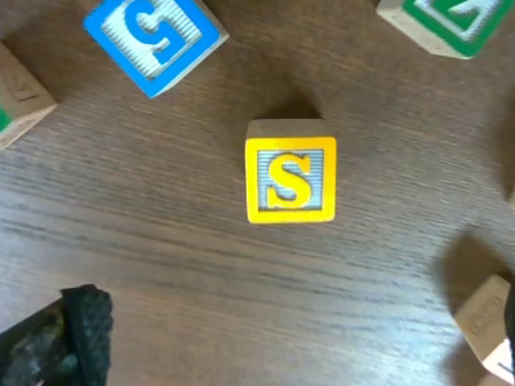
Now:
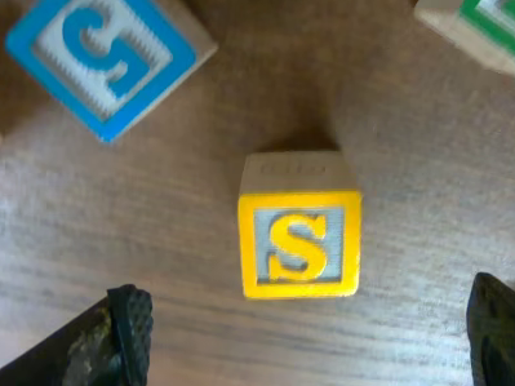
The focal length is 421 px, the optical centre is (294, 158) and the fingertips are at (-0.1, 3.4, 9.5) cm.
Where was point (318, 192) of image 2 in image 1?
[305, 137]
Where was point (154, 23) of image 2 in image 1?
[190, 11]
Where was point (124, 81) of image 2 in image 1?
[166, 53]
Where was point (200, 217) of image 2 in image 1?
[210, 172]
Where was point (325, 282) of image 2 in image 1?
[310, 209]
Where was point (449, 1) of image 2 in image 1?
[396, 1]
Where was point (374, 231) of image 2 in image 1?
[349, 185]
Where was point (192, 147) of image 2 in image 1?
[208, 114]
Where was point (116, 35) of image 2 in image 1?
[162, 19]
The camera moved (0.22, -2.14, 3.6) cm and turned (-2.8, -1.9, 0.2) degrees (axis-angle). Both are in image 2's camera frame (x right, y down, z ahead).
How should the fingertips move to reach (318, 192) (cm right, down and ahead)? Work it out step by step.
Match in image 1: (305, 137)
Lens distortion: small
With the camera's turn undone = (305, 137) rotated by (2.8, 1.9, -0.2) degrees = (319, 116)
Shift in y = 116 - 192 = -76 px
Pixels from centre = 116 - 158 = -42 px
Depth = (focal length · move down - pixels from centre · move ahead) / shift = (421 · (-2.14) - (-42) · 3.6) / (-76) = (-900.94 - (-151.2)) / (-76) = -749.74 / (-76) = 9.9 cm
Right of the camera = (x - centre x) · depth / focal length = (318 - 294) · 9.9 / 421 = 0.6 cm
Down from the camera = (y - centre y) · depth / focal length = (192 - 158) · 9.9 / 421 = 0.8 cm
From the fingertips = (right, down, depth) - fingertips = (0.6, 0.8, 9.9) - (-0.1, 3.4, 9.5) = (0.7, -2.6, 0.4) cm
Is that point where the fingertips would close? no
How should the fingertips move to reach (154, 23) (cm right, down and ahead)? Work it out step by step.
Match in image 1: (190, 11)
Lens distortion: small
With the camera's turn undone = (190, 11) rotated by (2.8, 1.9, -0.2) degrees = (202, -11)
Shift in x = 202 - 154 = 48 px
Pixels from centre = 202 - 294 = -92 px
Depth = (focal length · move right - pixels from centre · move ahead) / shift = (421 · 0.22 - (-92) · 3.6) / 48 = (92.62 - (-331.2)) / 48 = 423.82 / 48 = 8.8 cm
Right of the camera = (x - centre x) · depth / focal length = (154 - 294) · 8.8 / 421 = -2.9 cm
Down from the camera = (y - centre y) · depth / focal length = (23 - 158) · 8.8 / 421 = -2.8 cm
From the fingertips = (right, down, depth) - fingertips = (-2.9, -2.8, 8.8) - (-0.1, 3.4, 9.5) = (-2.8, -6.2, -0.7) cm
Is that point where the fingertips would close? no
